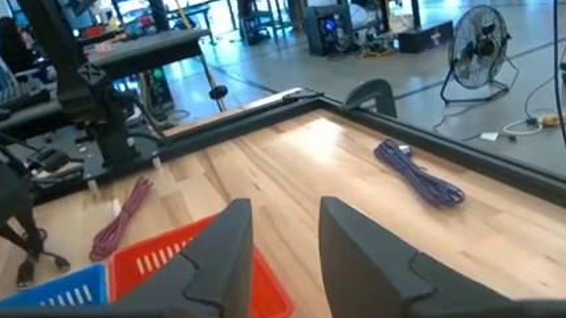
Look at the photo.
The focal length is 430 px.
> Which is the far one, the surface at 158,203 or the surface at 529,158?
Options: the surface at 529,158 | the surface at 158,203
the surface at 529,158
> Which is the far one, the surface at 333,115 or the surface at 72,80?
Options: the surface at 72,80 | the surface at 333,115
the surface at 333,115
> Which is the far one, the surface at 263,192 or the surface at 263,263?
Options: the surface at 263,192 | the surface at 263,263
the surface at 263,192
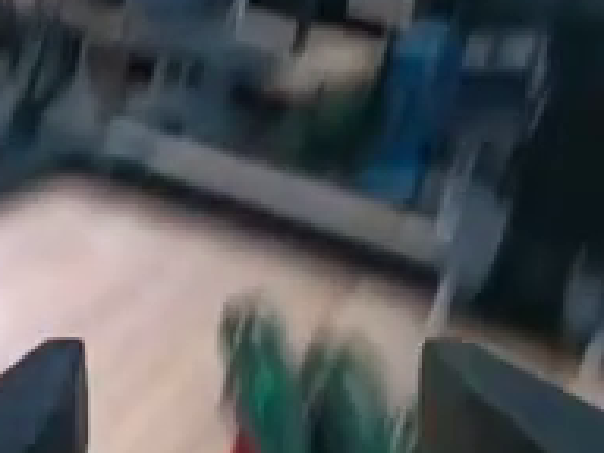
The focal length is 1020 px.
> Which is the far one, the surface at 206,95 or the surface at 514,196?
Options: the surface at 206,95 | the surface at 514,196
the surface at 206,95
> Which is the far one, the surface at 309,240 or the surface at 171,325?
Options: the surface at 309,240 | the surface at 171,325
the surface at 309,240
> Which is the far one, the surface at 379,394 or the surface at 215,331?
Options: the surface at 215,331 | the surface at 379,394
the surface at 215,331
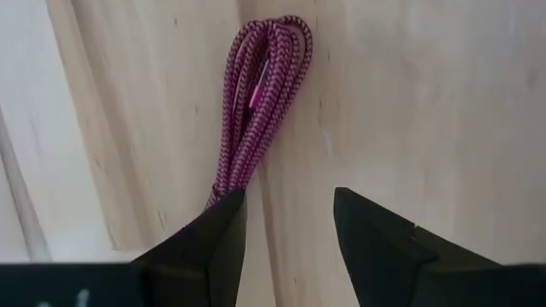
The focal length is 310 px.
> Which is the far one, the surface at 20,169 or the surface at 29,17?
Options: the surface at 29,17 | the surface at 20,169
the surface at 20,169
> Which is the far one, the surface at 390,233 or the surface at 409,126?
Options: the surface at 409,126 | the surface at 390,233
the surface at 409,126
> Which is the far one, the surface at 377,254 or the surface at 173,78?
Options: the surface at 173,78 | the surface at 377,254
the surface at 173,78
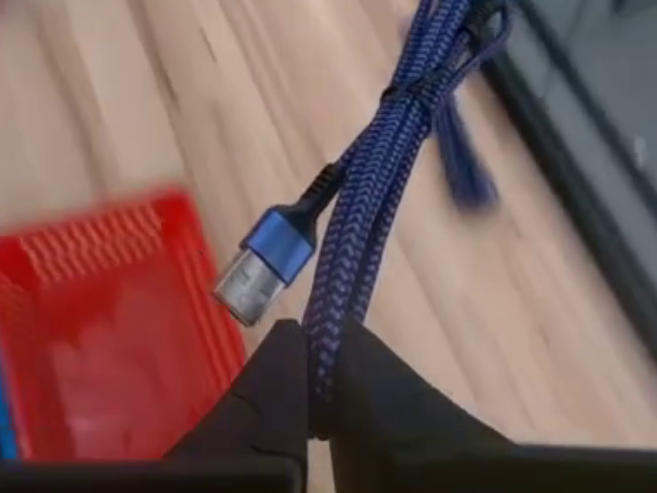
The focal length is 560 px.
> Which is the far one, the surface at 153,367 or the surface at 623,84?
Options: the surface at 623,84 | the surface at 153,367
the surface at 623,84
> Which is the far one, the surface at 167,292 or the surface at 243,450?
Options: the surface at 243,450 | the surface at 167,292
the surface at 167,292
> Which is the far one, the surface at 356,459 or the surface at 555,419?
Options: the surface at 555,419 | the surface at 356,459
the surface at 555,419
